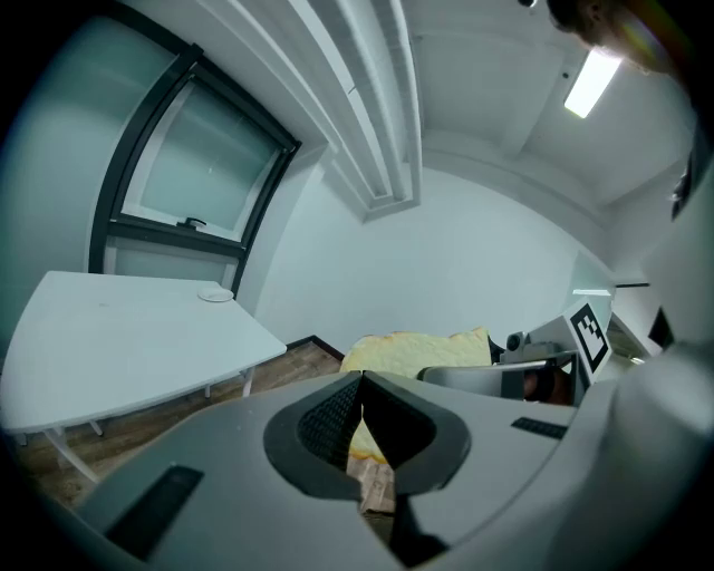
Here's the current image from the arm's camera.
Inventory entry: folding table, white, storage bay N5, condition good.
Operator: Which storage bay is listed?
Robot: N5
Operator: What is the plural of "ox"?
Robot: Oxen
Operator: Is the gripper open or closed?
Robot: Closed or nearly closed
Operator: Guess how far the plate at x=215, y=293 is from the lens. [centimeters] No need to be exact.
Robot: Somewhere near 62cm.
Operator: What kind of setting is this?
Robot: It is an indoor room with pale walls, a window and a white table.
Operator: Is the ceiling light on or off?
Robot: On
